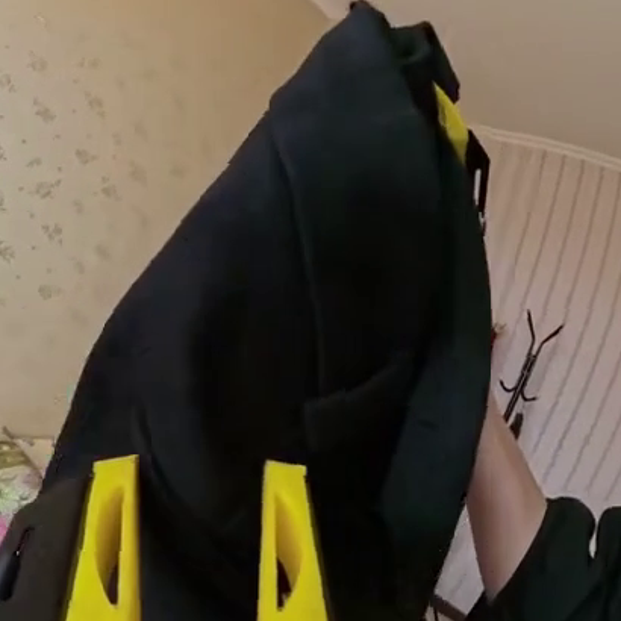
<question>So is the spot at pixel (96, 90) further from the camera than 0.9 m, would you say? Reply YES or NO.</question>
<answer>YES.</answer>
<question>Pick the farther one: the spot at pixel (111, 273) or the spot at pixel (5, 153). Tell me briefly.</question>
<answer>The spot at pixel (111, 273), I'd say.</answer>
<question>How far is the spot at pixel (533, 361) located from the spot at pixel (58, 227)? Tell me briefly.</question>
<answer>roughly 2.78 m</answer>
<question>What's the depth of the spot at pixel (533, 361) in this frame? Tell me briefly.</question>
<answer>2.70 m or so.</answer>
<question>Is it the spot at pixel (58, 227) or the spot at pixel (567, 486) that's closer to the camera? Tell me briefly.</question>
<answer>Should be the spot at pixel (58, 227).</answer>
